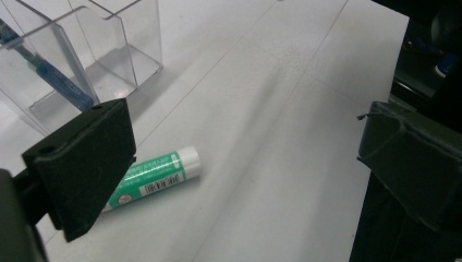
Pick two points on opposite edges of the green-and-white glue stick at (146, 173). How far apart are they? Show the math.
Real span ≈ 2.4 cm
Edges: (142, 163), (154, 192)
Span in pixels = √((154 - 142)² + (192 - 163)²) = 31 px
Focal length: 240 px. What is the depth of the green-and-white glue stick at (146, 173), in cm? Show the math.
Depth = focal length · real span / span in pixels = 240 · 2.4 / 31 = 18.6 cm
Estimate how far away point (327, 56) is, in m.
0.315
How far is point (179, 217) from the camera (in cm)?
18.5
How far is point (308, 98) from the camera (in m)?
0.272
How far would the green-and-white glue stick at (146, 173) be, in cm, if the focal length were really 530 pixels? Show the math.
Depth = focal length · real span / span in pixels = 530 · 2.4 / 31 = 41.0 cm
